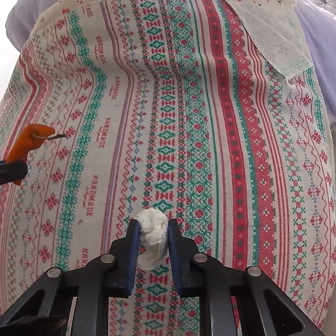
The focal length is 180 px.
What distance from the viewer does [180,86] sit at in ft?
0.669

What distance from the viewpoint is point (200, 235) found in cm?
13.8

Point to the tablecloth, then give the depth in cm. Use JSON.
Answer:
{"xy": [210, 120], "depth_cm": 18.2}

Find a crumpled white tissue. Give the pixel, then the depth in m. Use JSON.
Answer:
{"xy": [153, 236], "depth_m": 0.101}

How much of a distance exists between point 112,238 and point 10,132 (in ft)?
0.805

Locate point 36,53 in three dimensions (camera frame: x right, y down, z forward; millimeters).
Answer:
(-194, -180, 173)

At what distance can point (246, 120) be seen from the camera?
18.1 cm

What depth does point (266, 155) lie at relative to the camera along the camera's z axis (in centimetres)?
16.3

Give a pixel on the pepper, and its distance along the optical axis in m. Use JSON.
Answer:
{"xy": [29, 145], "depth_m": 0.128}

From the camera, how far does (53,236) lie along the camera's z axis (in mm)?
139

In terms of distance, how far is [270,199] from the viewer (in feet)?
0.478

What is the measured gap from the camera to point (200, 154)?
0.547 ft

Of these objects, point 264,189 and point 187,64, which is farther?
point 187,64

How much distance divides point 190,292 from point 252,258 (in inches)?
3.76

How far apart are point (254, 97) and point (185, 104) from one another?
0.089m

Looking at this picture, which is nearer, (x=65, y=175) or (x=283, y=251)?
(x=283, y=251)

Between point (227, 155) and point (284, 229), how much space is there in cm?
9.2

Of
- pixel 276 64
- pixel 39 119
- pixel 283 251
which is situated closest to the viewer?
pixel 283 251

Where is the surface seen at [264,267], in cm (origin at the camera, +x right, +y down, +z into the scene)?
(8.8, 8.5, 12.2)

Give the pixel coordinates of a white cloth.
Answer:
[276, 43]

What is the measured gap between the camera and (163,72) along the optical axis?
0.192m
